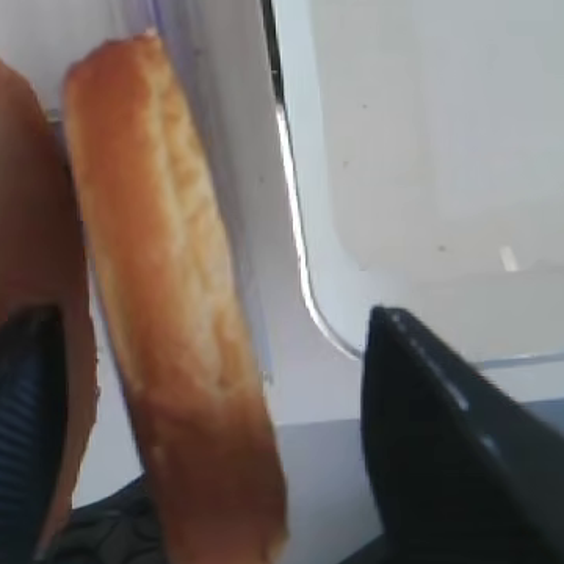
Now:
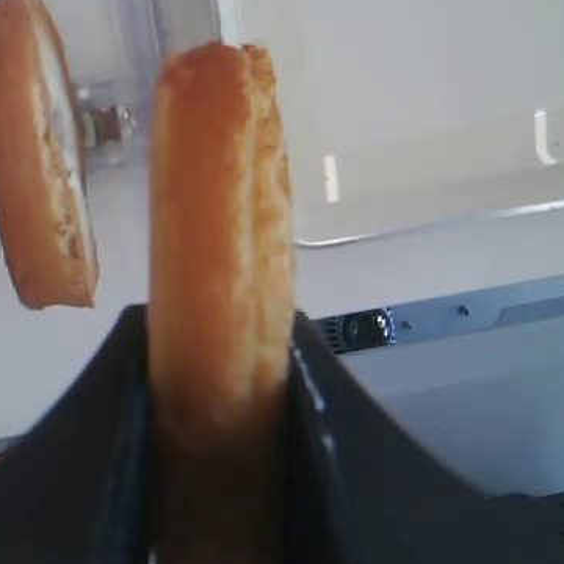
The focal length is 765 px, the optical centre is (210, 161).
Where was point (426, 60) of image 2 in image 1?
out of view
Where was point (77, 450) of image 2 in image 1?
on the gripper
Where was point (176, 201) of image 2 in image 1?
moved
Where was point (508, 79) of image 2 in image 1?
out of view
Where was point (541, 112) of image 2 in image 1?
out of view
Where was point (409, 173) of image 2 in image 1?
out of view
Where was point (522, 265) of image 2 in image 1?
out of view
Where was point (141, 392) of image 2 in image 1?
on the gripper
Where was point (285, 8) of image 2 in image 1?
out of view
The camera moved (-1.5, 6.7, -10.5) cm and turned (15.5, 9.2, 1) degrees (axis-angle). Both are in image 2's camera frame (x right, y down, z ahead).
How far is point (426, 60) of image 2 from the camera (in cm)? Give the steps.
In image 1: out of view, so can't triangulate
Depth by eye ≈ 29.4 cm
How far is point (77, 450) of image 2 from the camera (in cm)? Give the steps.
In image 1: it moves with the camera, so can't triangulate
Depth by eye ≈ 7.7 cm
